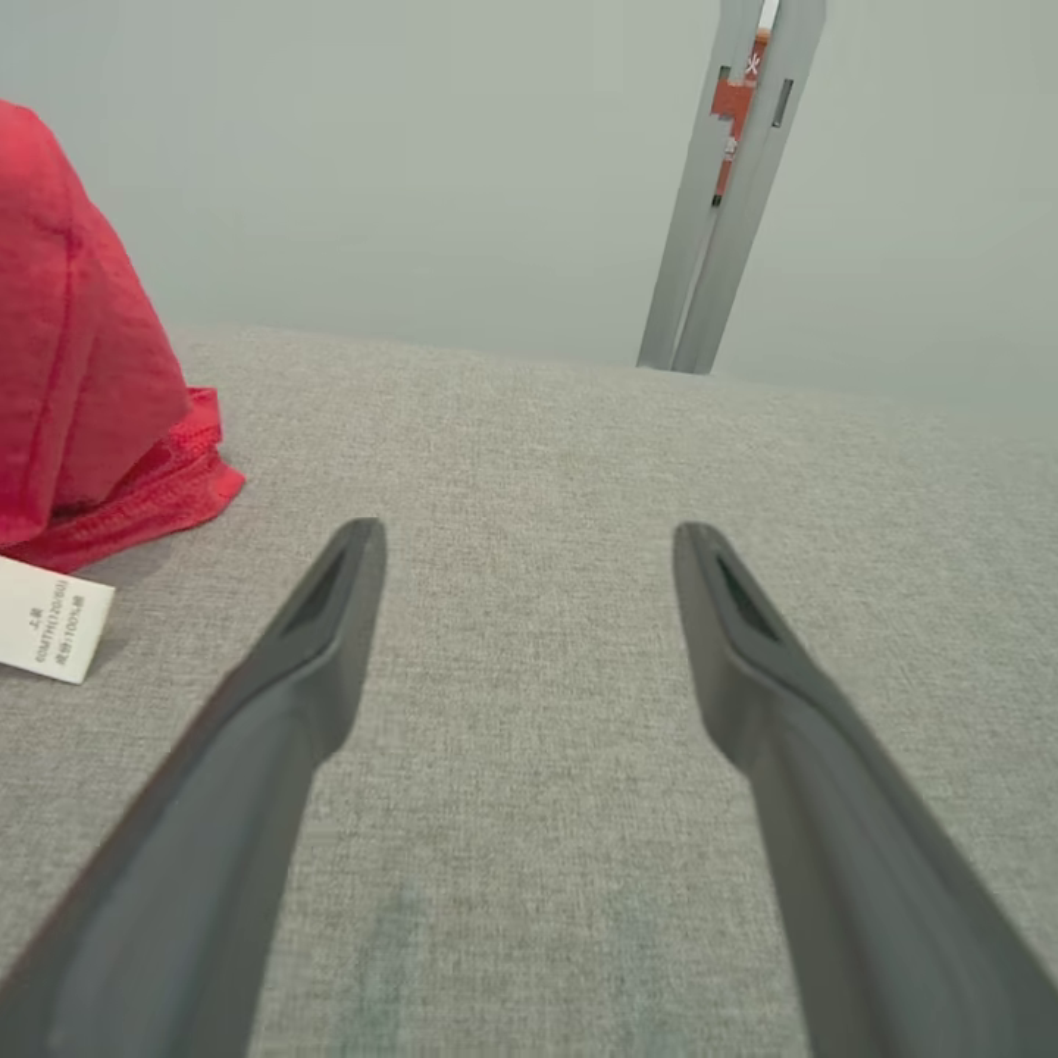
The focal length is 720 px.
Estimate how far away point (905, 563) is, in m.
0.259
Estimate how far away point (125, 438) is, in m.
0.202
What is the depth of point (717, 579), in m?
0.093
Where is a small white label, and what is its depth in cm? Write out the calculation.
Pixel: (33, 619)
Opposite edges: (19, 666), (46, 570)
Apparent size = √((46 - 19)² + (666 - 570)²) = 100 px
Real size ≈ 2.5 cm
Depth = focal length · real size / apparent size = 720 · 2.5 / 100 = 18.0 cm
